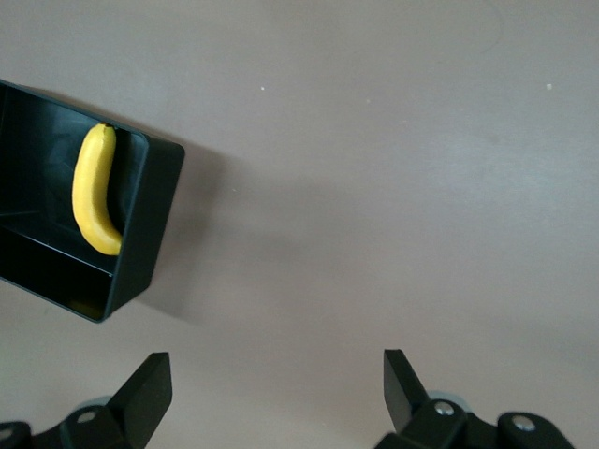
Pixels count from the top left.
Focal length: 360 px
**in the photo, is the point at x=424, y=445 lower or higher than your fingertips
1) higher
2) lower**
2

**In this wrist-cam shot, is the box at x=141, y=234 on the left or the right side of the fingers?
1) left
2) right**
1

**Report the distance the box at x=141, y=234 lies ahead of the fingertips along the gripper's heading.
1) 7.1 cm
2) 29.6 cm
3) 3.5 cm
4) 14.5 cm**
2

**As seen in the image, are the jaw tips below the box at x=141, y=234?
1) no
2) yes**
2

